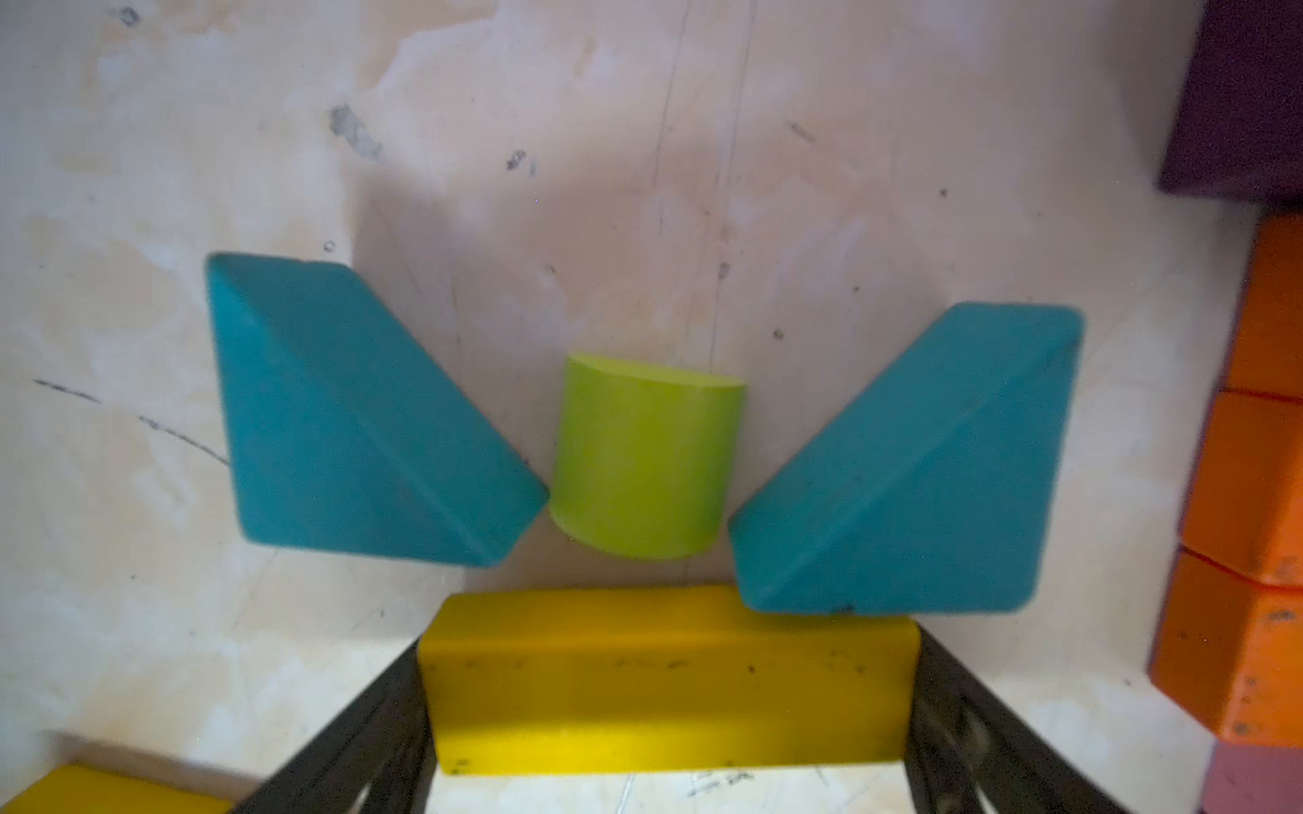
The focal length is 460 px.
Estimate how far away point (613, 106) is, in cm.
8.4
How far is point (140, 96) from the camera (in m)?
0.089
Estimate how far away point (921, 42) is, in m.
0.080
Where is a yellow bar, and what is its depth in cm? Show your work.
Position in the image: (670, 704)
Endpoints: (422, 686), (915, 672)
Size in pixels = √((915 - 422)² + (686 - 672)²) = 493 px
Physical size ≈ 8.9 cm
Depth = focal length × physical size / size in pixels = 460 × 8.9 / 493 = 8.3 cm
